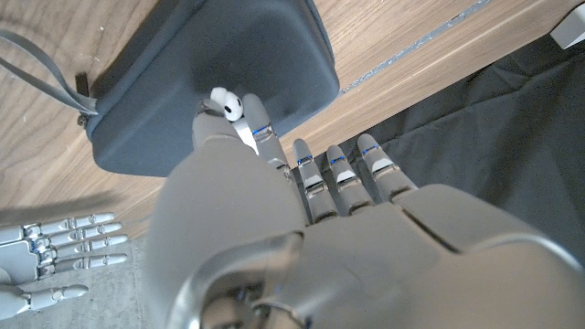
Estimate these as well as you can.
Depth order question: does pixel [484, 42] come after pixel [204, 63] going away from the camera? Answer yes or no.
=> yes
Looking at this photo, would you say pixel [367, 74] is nearer to the camera than pixel [193, 60]? Answer yes or no.
=> no
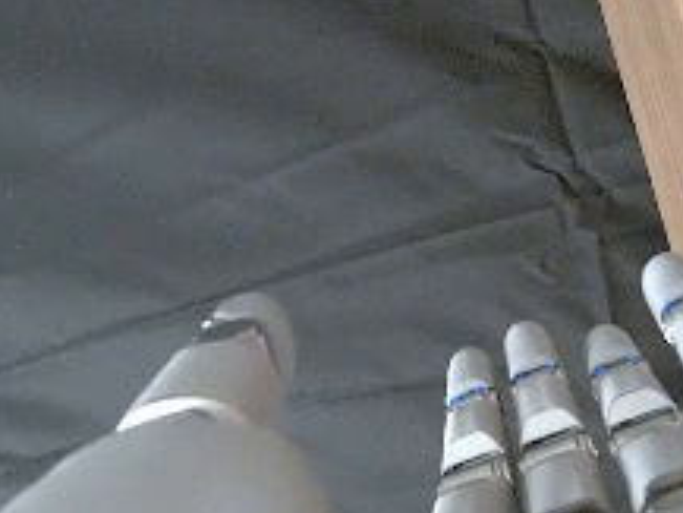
Looking at this photo, would you say pixel [637, 23] is nearer to the camera than pixel [360, 221]? Answer yes or no.
=> yes
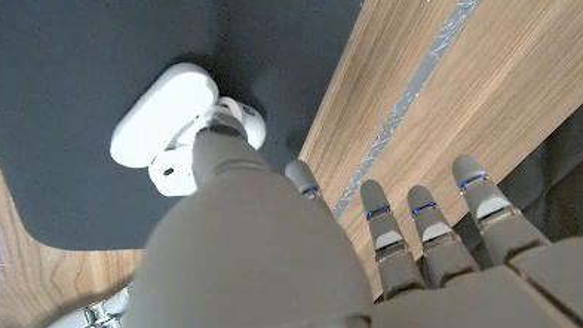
Looking at this photo, would you say pixel [106, 49] is nearer to the camera than pixel [322, 61]? Answer yes or no.
=> yes
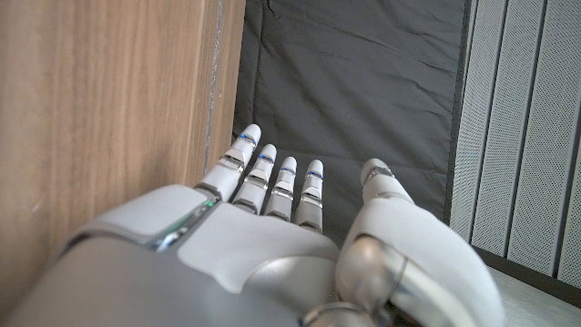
Looking at this photo, would you say pixel [383, 92] is nearer to the camera than pixel [146, 43]? Answer yes or no.
=> no
